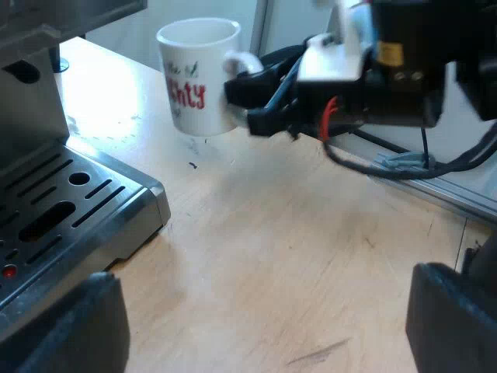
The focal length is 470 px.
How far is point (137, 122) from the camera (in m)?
0.628
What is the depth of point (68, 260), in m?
0.382
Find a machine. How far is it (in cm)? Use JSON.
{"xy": [31, 101], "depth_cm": 43.1}
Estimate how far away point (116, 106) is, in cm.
64.7
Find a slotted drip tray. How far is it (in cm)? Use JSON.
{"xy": [86, 201], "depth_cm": 42.8}
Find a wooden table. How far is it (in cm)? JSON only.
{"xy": [294, 256], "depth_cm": 49.5}
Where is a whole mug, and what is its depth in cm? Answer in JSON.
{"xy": [199, 78], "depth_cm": 44.1}
